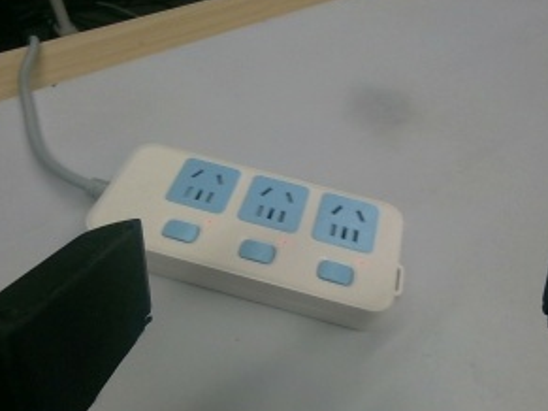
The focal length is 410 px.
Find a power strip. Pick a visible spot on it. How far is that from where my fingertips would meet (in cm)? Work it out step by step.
Where the fingertips would meet: at (343, 232), depth: about 11.4 cm
Power strip: at (260, 236), depth: about 21.9 cm
Ahead = object depth - fingertip depth = 21.9 - 11.4 = 10.5 cm
Right of the fingertips: about -3.5 cm
Down from the fingertips: about 0.9 cm
Total distance = sqrt(ahead^2 + right^2 + down^2) = sqrt(10.5^2 + (-3.5)^2 + 0.9^2) = 11.1 cm
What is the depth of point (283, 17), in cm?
40.5
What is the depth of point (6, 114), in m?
0.290
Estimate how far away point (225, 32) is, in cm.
37.8
